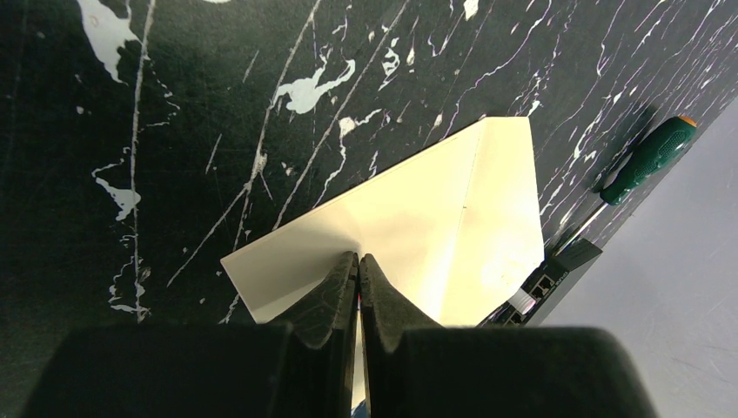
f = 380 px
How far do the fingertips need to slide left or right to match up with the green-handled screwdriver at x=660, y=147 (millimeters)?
Right: 250 millimeters
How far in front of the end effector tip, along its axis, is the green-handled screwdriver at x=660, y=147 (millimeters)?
157 millimeters
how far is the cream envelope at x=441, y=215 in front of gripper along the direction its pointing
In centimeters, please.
2.8 centimeters
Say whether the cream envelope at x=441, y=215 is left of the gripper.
No
